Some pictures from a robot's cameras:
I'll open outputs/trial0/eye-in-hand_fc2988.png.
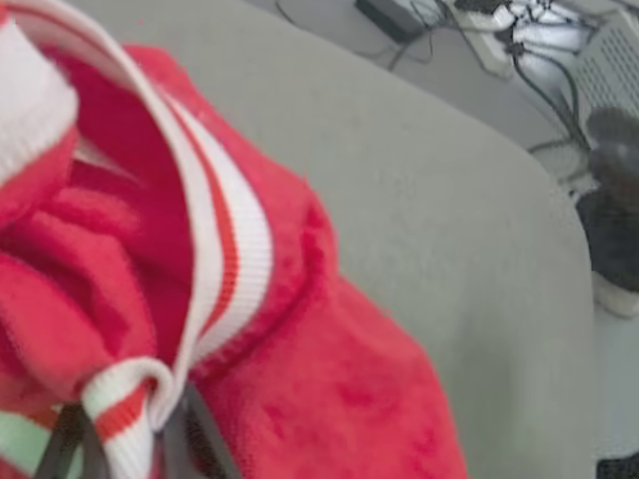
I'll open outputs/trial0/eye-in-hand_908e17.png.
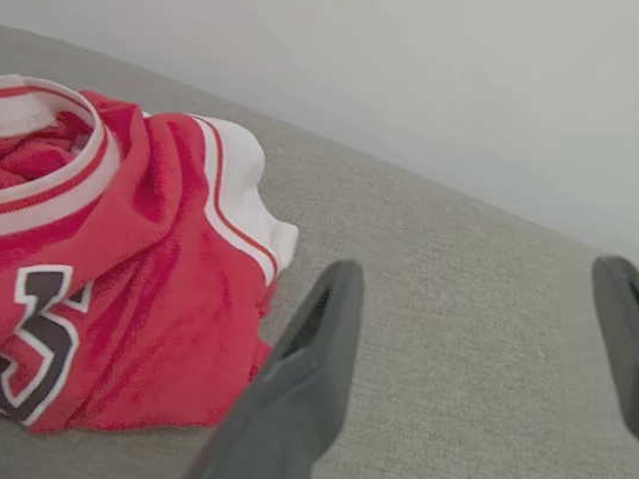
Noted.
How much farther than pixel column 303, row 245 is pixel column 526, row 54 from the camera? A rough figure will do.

It's 173 millimetres deeper.

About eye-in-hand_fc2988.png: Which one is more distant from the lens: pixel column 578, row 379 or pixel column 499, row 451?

Pixel column 578, row 379.

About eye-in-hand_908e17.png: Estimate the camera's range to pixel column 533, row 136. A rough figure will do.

Pixel column 533, row 136 sits about 566 millimetres away.

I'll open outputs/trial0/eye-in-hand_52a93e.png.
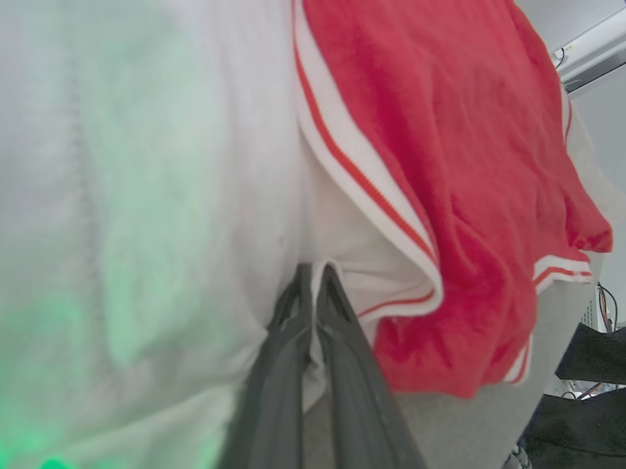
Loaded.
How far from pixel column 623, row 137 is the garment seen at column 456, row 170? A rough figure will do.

The distance is about 1395 millimetres.

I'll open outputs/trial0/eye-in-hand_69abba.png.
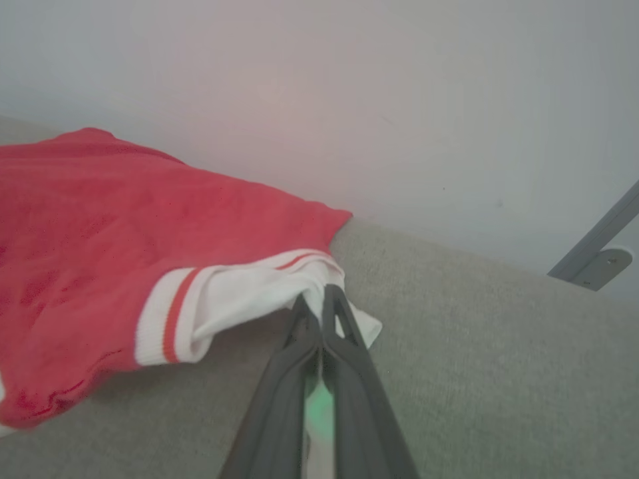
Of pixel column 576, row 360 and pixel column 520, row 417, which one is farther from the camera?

Pixel column 576, row 360 is farther.

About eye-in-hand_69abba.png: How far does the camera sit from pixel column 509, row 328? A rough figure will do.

Approximately 256 millimetres.

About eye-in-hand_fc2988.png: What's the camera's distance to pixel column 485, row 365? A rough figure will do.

Roughly 411 millimetres from the viewpoint.

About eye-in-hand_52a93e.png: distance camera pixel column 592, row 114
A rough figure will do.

It's 1135 millimetres away.

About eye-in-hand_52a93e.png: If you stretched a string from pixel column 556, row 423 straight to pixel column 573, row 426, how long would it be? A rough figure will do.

Just about 22 millimetres.

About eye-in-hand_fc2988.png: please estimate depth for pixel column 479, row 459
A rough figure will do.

Depth: 362 millimetres.

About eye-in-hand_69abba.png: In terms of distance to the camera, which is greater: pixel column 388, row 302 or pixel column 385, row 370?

Pixel column 388, row 302 is further away.

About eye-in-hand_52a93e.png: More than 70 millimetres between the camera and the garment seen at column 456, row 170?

Yes

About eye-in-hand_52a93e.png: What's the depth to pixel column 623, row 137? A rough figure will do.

Somewhere near 1060 millimetres.

